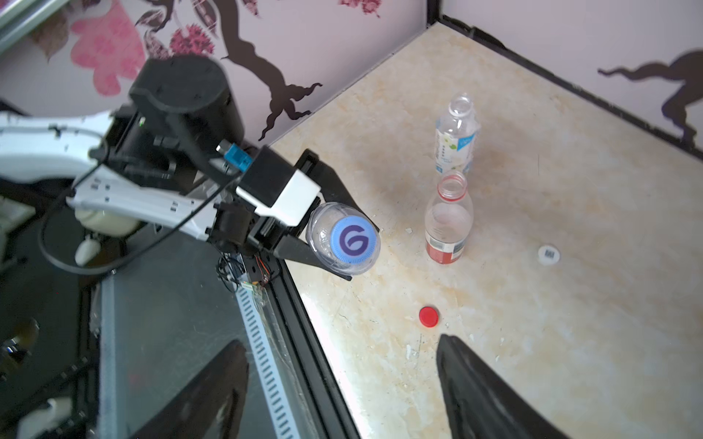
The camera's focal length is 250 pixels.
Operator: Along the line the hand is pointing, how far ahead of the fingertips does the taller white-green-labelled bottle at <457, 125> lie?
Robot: The taller white-green-labelled bottle at <457, 125>: 30.9 centimeters.
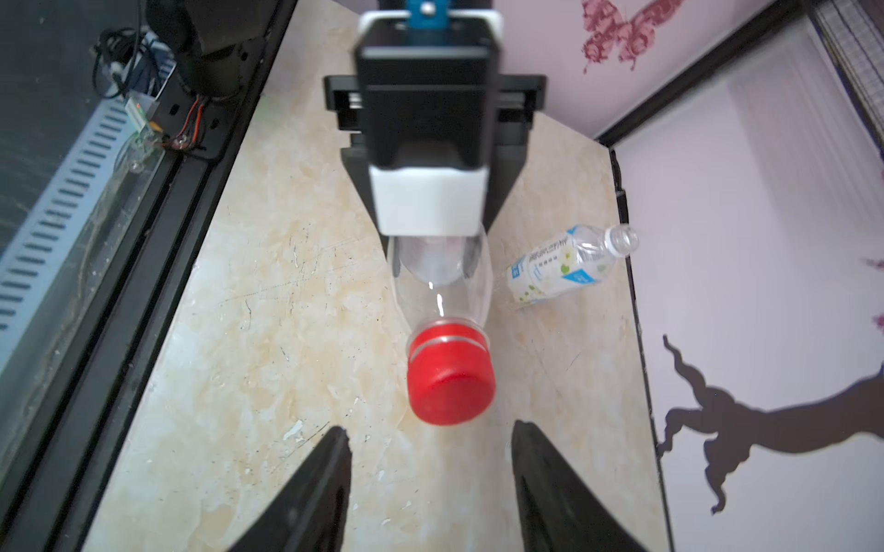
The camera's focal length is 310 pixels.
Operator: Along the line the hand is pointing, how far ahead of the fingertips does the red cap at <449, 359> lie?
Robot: The red cap at <449, 359>: 1.9 centimeters.
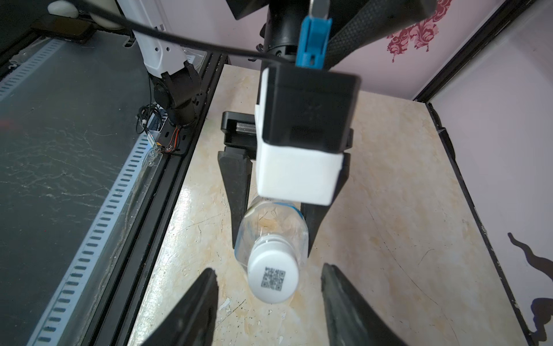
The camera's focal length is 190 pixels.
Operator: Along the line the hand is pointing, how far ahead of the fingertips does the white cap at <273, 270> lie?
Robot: The white cap at <273, 270>: 1.0 centimeters.
